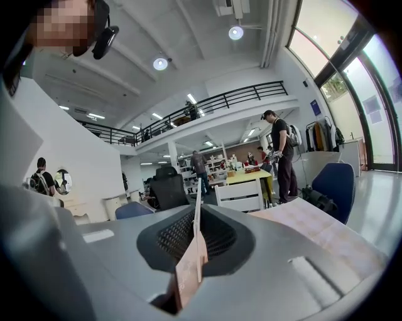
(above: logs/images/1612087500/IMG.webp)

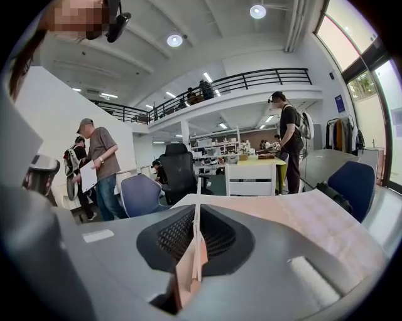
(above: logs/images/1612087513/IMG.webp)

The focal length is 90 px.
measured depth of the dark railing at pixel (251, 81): 2.6 m
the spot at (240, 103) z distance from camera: 2.7 m
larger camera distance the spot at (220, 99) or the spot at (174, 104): the spot at (174, 104)
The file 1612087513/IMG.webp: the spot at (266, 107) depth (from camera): 3.1 m
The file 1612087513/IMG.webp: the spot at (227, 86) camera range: 3.0 m
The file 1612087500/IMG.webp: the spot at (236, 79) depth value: 3.3 m
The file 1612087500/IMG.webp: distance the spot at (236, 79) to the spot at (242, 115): 2.0 m
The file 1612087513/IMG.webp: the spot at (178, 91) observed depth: 6.0 m
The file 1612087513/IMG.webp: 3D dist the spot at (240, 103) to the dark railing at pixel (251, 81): 1.1 m
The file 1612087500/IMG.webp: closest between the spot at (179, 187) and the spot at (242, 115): the spot at (179, 187)
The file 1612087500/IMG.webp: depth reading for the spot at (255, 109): 2.8 m
